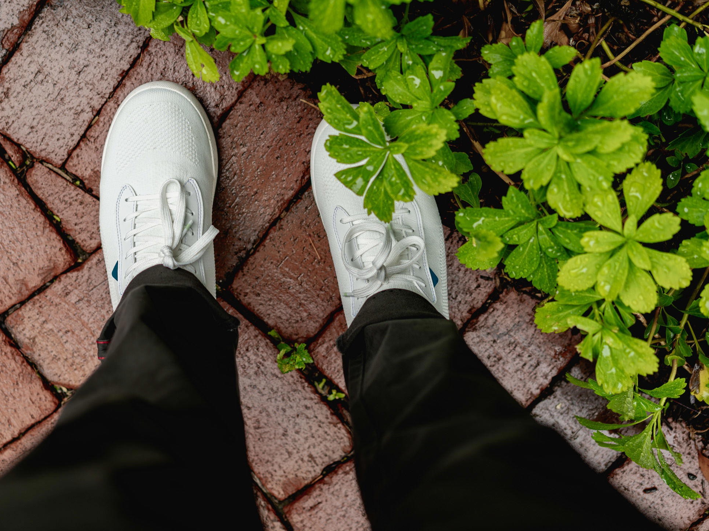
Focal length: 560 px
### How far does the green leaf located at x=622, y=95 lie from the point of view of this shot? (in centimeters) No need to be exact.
34 cm.

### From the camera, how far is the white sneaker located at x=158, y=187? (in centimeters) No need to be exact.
The camera is 56 cm from the white sneaker located at x=158, y=187.

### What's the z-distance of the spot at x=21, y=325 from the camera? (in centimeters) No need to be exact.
59 cm or so.

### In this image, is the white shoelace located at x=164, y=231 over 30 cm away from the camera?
yes

